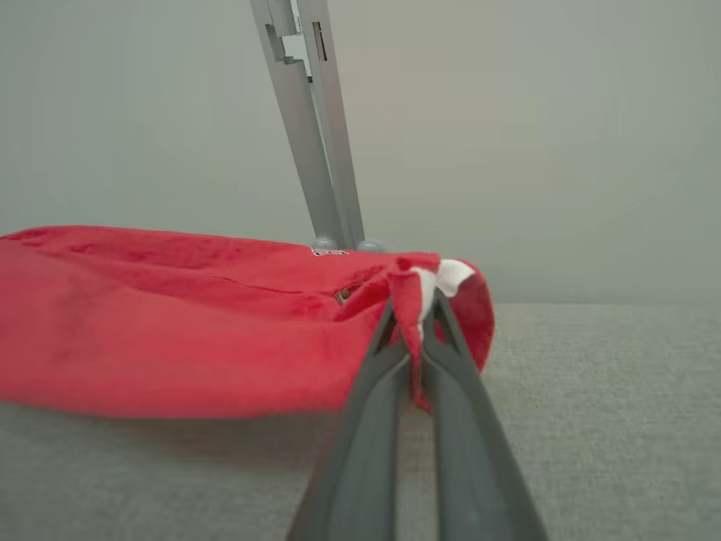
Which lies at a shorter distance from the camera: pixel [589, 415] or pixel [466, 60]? Pixel [589, 415].
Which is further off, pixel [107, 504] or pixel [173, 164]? Pixel [173, 164].
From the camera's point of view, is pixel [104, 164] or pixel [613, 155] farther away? Pixel [104, 164].
